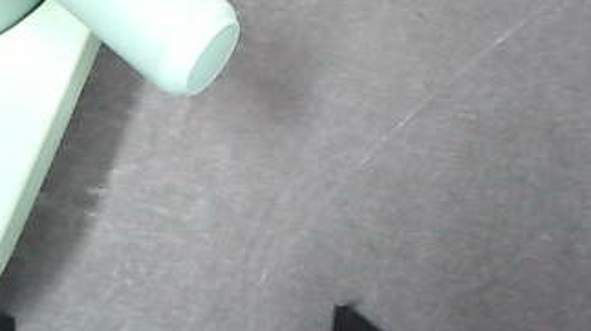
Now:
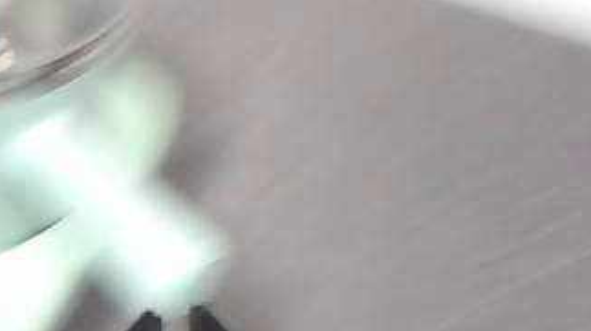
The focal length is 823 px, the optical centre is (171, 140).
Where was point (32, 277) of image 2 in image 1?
[30, 62]
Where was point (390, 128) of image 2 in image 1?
out of view
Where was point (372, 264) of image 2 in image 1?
out of view
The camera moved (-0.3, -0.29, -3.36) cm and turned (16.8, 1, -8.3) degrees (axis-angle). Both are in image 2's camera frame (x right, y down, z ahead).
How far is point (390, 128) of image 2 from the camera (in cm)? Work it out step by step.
Same point in image 1: out of view, so can't triangulate
Depth ≈ 53.8 cm
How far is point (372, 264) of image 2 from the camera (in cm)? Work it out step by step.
Same point in image 1: out of view, so can't triangulate
Depth ≈ 44.6 cm
